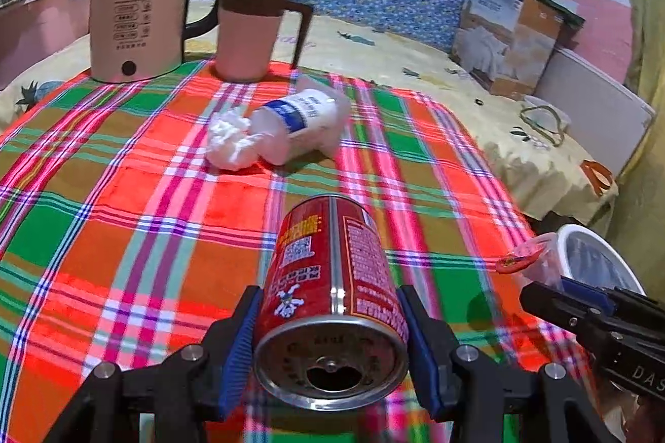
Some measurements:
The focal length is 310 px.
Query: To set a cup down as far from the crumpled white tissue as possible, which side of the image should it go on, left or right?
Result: right
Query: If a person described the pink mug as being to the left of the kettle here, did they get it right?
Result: no
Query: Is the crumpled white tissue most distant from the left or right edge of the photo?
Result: right
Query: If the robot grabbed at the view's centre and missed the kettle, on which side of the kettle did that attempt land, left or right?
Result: right
